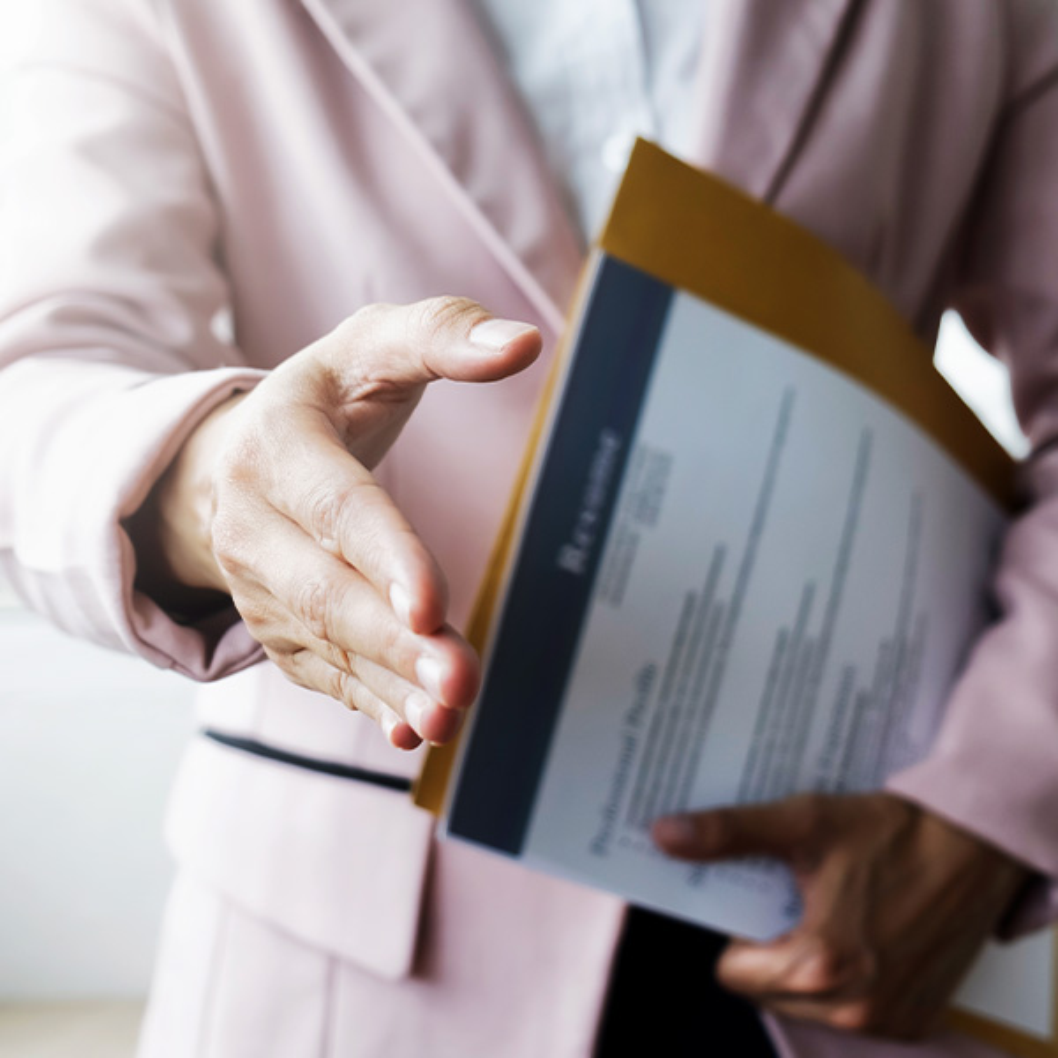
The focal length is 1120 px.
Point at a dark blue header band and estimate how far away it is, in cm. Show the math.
Position in the image: (559, 559)
Edge pixels: (480, 840), (633, 268)
Apparent size = √((633 - 480)² + (840 - 268)²) = 592 px
Physical size ≈ 20.5 cm
Depth = focal length · physical size / apparent size = 1120 · 20.5 / 592 = 38.8 cm
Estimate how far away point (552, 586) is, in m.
0.394
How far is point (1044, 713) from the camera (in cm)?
58.0
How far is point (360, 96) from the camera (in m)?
0.402
